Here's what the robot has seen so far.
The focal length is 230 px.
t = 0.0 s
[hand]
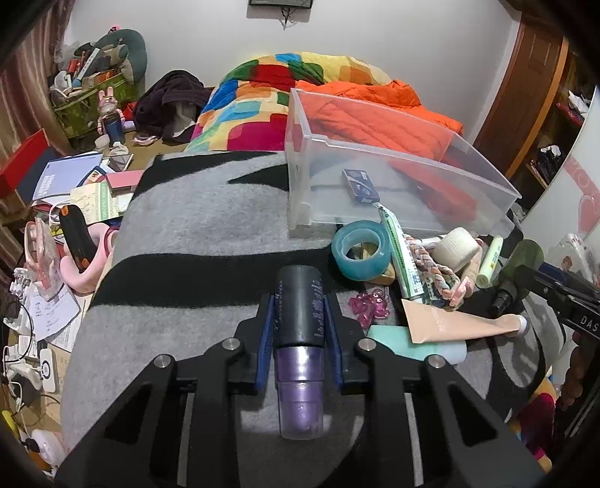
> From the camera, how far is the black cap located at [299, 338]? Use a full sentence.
From the viewpoint of this photo, the black cap located at [299, 338] is 0.094 meters away.
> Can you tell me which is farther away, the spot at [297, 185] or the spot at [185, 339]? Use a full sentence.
Depth comparison of the spot at [297, 185] and the spot at [185, 339]: the farther is the spot at [297, 185].
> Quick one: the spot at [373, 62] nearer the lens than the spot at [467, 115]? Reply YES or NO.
YES
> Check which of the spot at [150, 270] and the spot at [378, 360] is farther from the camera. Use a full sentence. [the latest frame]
Of the spot at [150, 270] and the spot at [378, 360], the one farther from the camera is the spot at [150, 270].
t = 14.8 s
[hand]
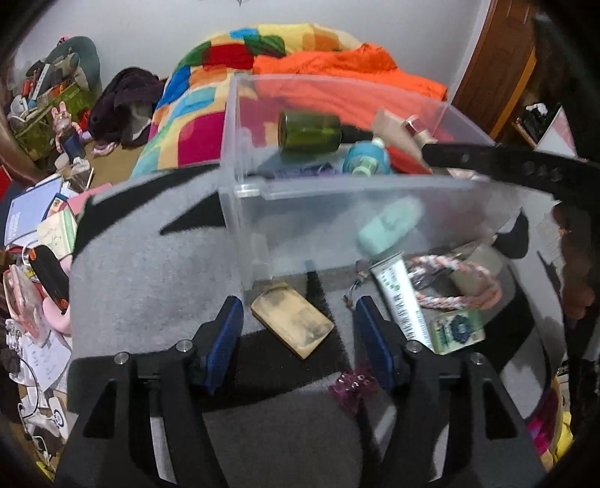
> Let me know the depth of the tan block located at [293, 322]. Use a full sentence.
The tan block located at [293, 322] appears at a camera distance of 0.110 meters.
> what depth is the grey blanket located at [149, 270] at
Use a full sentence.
Measured from the camera, the grey blanket located at [149, 270] is 0.120 meters away.
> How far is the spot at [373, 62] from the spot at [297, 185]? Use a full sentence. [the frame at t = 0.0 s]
distance from the spot at [373, 62] to the spot at [297, 185] is roughly 1.793 meters
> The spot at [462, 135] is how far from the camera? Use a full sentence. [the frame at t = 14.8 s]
The spot at [462, 135] lies at roughly 0.199 meters from the camera.
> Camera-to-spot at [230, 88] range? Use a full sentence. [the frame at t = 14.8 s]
The range from the camera to the spot at [230, 88] is 0.131 meters.
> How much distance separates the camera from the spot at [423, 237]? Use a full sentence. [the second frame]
The range from the camera to the spot at [423, 237] is 0.137 meters.
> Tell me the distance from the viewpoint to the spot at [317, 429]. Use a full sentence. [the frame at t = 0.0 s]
The spot at [317, 429] sits 0.079 meters from the camera.
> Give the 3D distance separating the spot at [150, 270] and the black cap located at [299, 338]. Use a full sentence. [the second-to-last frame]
The distance from the spot at [150, 270] to the black cap located at [299, 338] is 0.104 meters.
